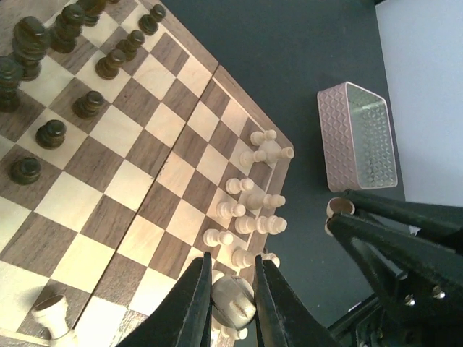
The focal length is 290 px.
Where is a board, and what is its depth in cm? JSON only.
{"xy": [105, 233], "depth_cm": 19.8}
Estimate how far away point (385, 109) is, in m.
0.552
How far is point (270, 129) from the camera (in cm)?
33.7
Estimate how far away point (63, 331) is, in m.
0.164
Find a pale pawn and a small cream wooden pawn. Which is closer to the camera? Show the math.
Pale pawn: pixel (235, 186), depth ≈ 27.3 cm
Small cream wooden pawn: pixel (259, 137), depth ≈ 30.6 cm
Comparison: 27.3 < 30.6
Closer to the camera: pale pawn
